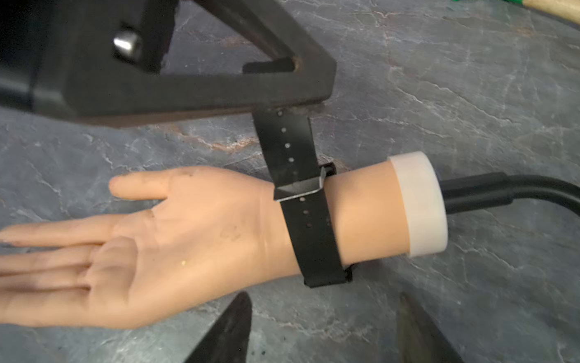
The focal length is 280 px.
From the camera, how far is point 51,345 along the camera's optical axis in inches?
7.14

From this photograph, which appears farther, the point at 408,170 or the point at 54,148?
the point at 54,148

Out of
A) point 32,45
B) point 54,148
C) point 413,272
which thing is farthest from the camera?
point 54,148

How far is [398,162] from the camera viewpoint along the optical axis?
121 millimetres

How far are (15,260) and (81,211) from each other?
0.04 metres

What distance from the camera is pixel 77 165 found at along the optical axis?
233 millimetres

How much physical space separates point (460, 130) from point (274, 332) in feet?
0.58

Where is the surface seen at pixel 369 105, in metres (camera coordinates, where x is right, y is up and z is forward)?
(0.065, 0.057, 0.212)

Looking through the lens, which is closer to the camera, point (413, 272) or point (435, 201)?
point (435, 201)

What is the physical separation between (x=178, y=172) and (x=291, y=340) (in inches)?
4.30

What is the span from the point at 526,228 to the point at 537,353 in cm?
6.2

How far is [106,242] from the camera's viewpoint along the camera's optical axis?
0.545 feet

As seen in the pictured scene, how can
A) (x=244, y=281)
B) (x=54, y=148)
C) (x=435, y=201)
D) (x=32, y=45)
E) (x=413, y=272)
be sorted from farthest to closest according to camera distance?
(x=54, y=148) → (x=413, y=272) → (x=244, y=281) → (x=435, y=201) → (x=32, y=45)

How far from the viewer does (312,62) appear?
0.265ft

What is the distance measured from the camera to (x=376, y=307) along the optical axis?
0.16m

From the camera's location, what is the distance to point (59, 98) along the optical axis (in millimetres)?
55

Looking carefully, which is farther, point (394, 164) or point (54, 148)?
point (54, 148)

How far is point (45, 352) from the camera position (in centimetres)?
18.1

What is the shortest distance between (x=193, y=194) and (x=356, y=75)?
0.517 ft

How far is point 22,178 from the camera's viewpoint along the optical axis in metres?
0.24

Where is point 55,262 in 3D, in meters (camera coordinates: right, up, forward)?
(-0.126, -0.039, 0.170)

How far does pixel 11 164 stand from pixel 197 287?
0.698ft

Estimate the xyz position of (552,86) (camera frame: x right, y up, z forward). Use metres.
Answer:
(0.210, 0.070, 0.193)
